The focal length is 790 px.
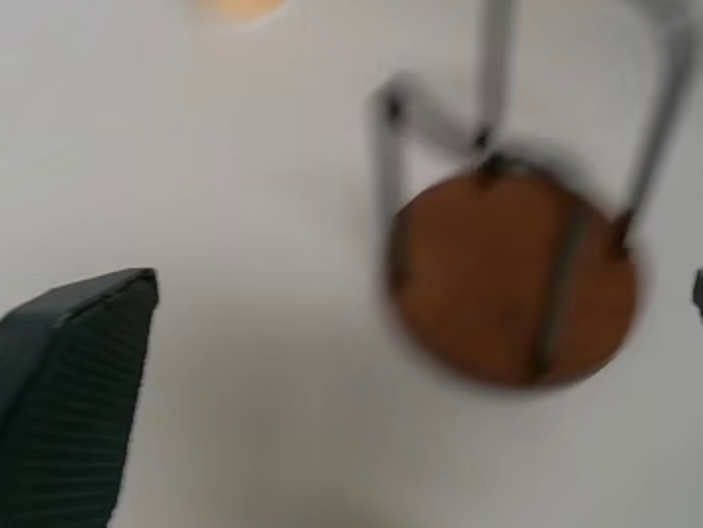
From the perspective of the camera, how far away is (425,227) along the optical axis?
1.061 ft

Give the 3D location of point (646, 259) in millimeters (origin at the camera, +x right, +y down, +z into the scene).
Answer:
(117, -2, 313)

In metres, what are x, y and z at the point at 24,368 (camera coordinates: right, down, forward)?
(-0.029, 0.009, 0.068)

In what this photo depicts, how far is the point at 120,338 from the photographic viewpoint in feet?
0.291

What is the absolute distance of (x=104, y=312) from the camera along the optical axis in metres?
0.083

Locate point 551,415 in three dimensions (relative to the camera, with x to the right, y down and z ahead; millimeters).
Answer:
(71, 54, 283)

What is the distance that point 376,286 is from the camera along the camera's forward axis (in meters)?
0.318

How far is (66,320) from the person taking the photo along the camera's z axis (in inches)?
3.00

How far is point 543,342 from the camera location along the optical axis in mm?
286

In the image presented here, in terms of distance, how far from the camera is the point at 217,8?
0.418 meters

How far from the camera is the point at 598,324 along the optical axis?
293 millimetres

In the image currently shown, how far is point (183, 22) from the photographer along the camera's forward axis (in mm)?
416
